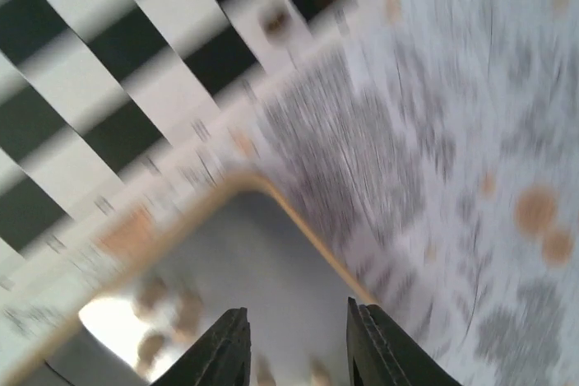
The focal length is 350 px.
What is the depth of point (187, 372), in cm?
6.0
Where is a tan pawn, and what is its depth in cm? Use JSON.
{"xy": [188, 310], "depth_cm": 22.9}
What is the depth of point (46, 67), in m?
0.19
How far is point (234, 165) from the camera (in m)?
0.22
